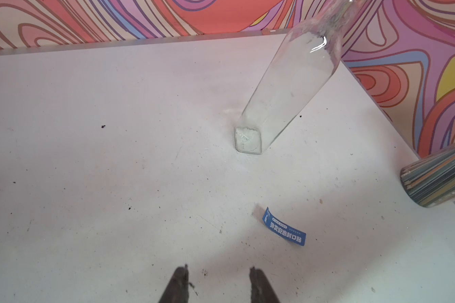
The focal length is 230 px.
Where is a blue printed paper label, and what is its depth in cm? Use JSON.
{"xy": [283, 226], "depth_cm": 34.5}
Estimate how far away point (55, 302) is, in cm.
23.9
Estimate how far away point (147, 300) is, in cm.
26.1
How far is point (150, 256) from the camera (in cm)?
28.2
